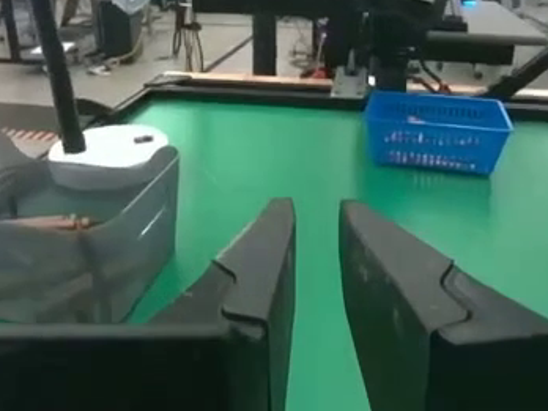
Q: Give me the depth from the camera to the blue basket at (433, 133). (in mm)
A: 537 millimetres
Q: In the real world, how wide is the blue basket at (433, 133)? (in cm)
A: 14.0 centimetres
